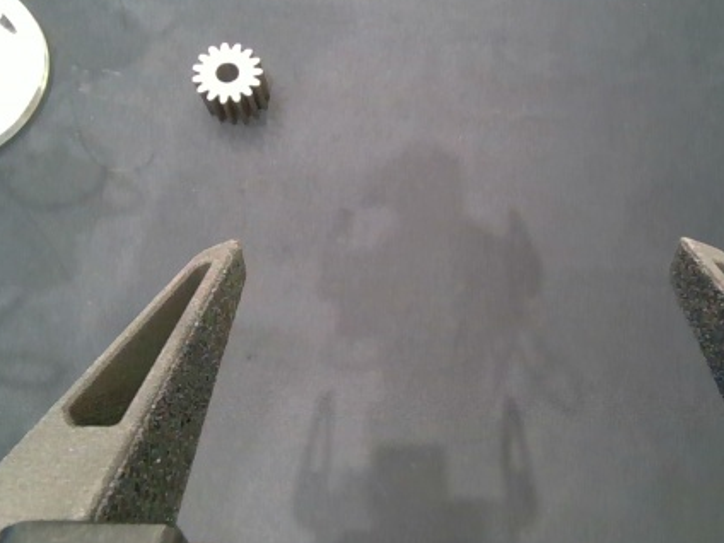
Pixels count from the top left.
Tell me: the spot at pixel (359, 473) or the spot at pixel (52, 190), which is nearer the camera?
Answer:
The spot at pixel (359, 473)
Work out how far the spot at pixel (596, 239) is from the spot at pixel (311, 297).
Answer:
About 18.3 cm
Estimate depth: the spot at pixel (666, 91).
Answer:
About 36.8 cm
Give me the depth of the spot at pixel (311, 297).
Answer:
About 33.9 cm
